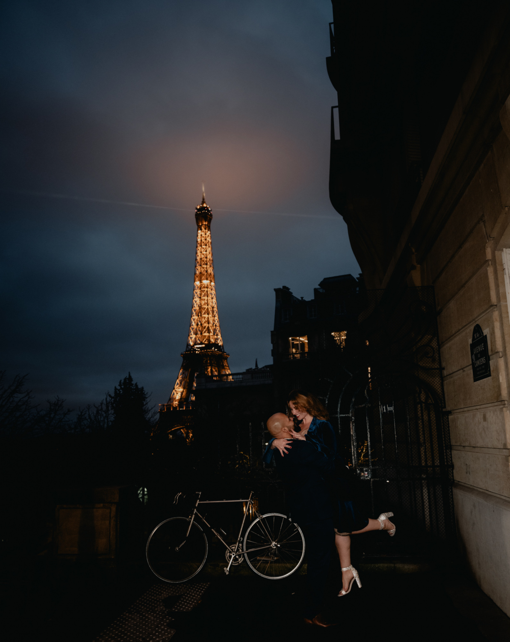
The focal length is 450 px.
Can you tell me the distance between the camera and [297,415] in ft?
14.4

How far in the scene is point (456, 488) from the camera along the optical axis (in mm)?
5281

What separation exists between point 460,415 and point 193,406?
129 feet

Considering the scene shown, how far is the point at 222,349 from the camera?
6147cm

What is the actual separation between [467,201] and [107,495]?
5536 mm

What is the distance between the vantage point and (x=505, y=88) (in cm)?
355

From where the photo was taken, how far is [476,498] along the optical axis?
4562 millimetres

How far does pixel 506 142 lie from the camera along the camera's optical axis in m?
3.73

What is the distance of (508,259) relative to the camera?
405 centimetres

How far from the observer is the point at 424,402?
589cm

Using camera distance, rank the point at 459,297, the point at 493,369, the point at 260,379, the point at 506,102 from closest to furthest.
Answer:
1. the point at 506,102
2. the point at 493,369
3. the point at 459,297
4. the point at 260,379

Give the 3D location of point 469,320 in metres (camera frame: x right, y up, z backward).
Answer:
(2.30, 0.00, -4.83)

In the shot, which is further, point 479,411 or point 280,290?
point 280,290

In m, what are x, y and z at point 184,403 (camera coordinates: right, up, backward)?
(-7.37, -8.65, -47.09)

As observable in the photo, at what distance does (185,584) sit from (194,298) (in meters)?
57.1

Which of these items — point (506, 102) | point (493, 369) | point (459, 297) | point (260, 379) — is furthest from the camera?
point (260, 379)

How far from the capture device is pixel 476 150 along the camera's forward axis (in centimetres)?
432

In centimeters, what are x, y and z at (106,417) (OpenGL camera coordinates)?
(-423, -275, -1281)

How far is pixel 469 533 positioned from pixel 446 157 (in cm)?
407

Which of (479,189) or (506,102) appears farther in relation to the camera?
(479,189)

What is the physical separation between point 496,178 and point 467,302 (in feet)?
4.60

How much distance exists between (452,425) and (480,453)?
961 millimetres
